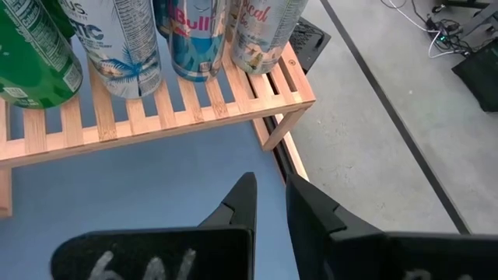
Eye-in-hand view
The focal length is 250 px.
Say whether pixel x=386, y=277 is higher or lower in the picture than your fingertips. Lower
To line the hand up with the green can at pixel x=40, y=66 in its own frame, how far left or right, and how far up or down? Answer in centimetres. Left by 16 centimetres, up by 4 centimetres
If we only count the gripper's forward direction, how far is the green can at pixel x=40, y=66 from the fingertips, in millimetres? 91 millimetres
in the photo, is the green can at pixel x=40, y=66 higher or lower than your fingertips Higher
